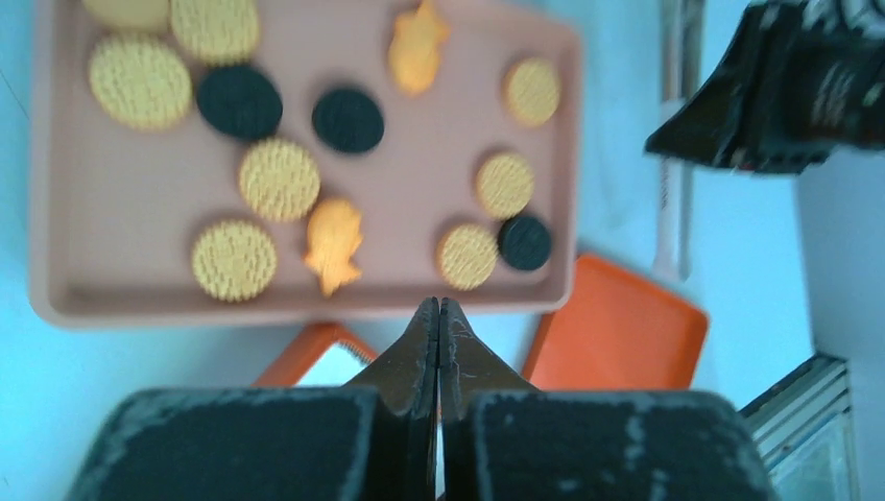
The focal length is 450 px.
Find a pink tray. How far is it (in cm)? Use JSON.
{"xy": [130, 188], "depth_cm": 25.5}
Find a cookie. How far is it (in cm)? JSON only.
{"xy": [235, 253], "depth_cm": 26.9}
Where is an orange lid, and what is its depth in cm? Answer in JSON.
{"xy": [619, 341], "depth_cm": 44.1}
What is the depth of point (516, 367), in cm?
39.5
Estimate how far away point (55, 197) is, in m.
0.232
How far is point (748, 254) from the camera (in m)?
0.513
